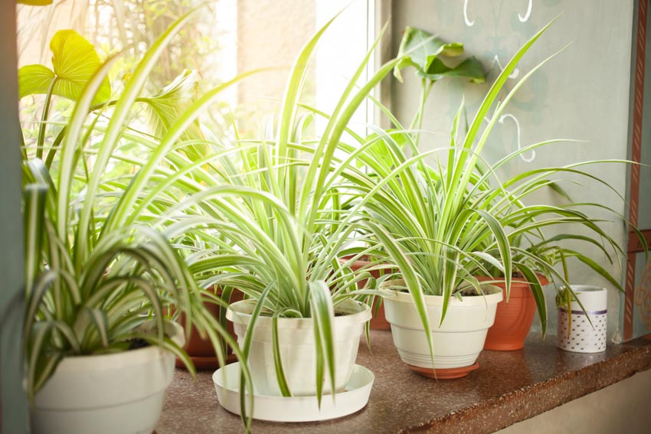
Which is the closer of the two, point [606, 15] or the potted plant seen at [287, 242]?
The potted plant seen at [287, 242].
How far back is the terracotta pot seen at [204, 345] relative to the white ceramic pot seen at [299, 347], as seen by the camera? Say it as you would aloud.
Twenty-two centimetres.
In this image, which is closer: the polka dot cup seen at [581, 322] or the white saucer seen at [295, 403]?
The white saucer.
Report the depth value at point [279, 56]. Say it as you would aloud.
One hundred eighty-eight centimetres.
